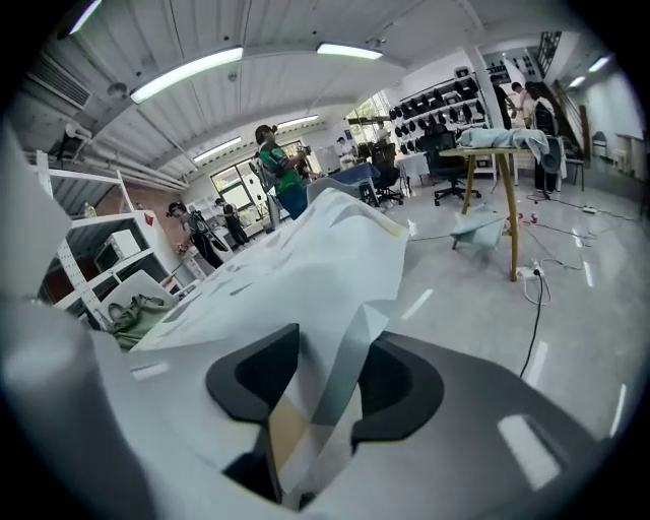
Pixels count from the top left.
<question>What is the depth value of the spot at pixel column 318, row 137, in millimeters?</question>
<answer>4828 millimeters.</answer>
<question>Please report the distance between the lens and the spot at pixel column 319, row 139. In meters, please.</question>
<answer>4.870 meters.</answer>
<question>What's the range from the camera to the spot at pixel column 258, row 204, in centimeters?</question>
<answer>484.7 centimeters.</answer>
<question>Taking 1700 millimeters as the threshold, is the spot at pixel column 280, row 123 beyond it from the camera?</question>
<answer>Yes.</answer>
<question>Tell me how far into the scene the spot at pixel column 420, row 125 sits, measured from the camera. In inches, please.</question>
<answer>90.5 inches.</answer>
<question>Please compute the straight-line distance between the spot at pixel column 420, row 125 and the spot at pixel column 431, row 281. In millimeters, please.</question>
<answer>3457 millimeters.</answer>
